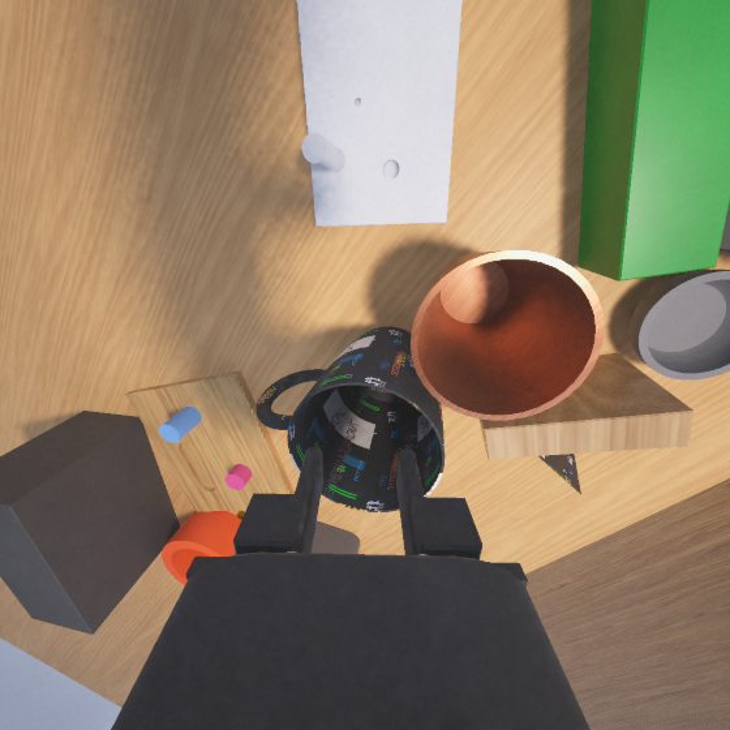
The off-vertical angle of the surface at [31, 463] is 0°.
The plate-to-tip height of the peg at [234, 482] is 1.6 cm.
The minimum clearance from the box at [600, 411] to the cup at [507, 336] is 3.1 cm.
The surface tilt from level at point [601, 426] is 2°.
